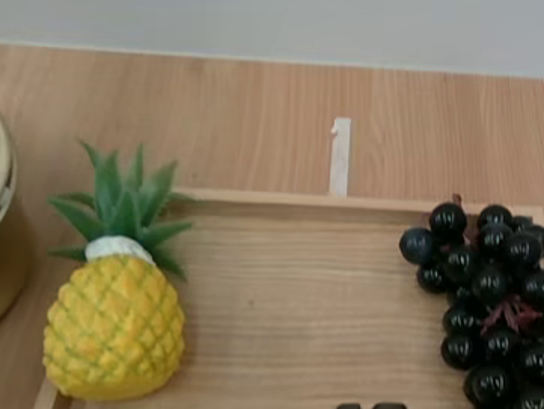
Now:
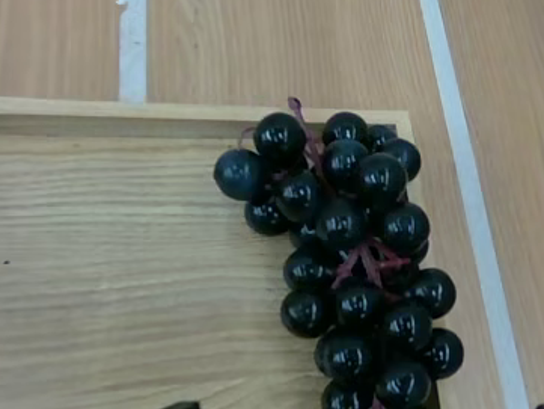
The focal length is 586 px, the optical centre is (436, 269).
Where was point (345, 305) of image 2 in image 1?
[491, 344]
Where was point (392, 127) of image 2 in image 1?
[530, 218]
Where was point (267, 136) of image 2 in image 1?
[439, 218]
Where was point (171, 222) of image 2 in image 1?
[361, 282]
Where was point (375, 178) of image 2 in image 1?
[518, 249]
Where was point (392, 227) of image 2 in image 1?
[530, 286]
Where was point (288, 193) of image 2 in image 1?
[452, 260]
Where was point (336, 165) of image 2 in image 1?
[488, 241]
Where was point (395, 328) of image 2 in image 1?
[530, 362]
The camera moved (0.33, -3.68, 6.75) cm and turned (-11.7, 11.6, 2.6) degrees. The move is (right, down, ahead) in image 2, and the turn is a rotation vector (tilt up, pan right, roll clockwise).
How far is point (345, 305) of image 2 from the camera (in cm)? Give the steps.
Same point in image 1: (491, 344)
Lens distortion: small
Without the rotation = (491, 344) rotated by (11.7, -11.6, -2.6) degrees = (372, 224)
Disparity in y = 224 - 305 = -81 px
Pixels from centre = 224 - 269 = -45 px
Depth = (focal length * move down - pixels from centre * move ahead) / disparity = (586 * (-3.68) - (-45) * 6.75) / (-81) = (-2156.48 - (-303.75)) / (-81) = -1852.73 / (-81) = 22.9 cm
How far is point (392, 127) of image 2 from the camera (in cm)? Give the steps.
Same point in image 1: (530, 218)
Lens distortion: small
Without the rotation = (530, 218) rotated by (11.7, -11.6, -2.6) degrees = (406, 93)
Disparity in y = 93 - 127 = -34 px
Pixels from centre = 93 - 269 = -176 px
Depth = (focal length * move down - pixels from centre * move ahead) / disparity = (586 * (-3.68) - (-176) * 6.75) / (-34) = (-2156.48 - (-1188)) / (-34) = -968.48 / (-34) = 28.5 cm
